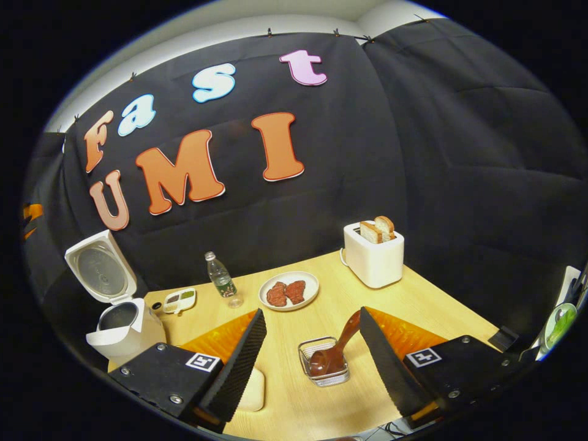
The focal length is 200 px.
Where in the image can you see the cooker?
(126, 334)

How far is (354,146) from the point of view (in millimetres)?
738

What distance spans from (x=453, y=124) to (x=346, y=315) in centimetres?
80.2

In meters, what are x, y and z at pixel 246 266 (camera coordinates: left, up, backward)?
(0.210, -0.227, -0.820)

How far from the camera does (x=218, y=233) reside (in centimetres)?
75.8

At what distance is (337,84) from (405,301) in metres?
0.95

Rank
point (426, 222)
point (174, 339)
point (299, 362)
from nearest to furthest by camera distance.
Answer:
point (299, 362)
point (174, 339)
point (426, 222)

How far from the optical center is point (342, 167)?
2.493 ft

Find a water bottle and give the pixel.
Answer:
(221, 284)

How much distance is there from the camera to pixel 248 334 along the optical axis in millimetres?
99

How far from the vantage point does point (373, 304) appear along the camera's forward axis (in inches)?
17.43

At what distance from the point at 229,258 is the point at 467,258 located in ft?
3.26

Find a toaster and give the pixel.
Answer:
(374, 256)

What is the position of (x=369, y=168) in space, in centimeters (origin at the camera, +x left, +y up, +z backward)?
(-32.3, 25.6, -77.6)

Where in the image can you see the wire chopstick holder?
[330, 380]

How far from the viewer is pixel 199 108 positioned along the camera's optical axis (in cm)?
59.3

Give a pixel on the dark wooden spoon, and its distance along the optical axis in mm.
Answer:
(337,346), 240 mm

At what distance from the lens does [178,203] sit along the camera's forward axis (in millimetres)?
686

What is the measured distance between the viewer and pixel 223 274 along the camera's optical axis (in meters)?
0.55

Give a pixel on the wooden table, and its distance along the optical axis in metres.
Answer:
[436, 301], 0.361 metres

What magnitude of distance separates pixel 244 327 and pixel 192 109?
846 millimetres

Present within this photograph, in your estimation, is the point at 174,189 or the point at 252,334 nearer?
the point at 252,334

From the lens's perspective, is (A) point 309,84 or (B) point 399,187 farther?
(B) point 399,187
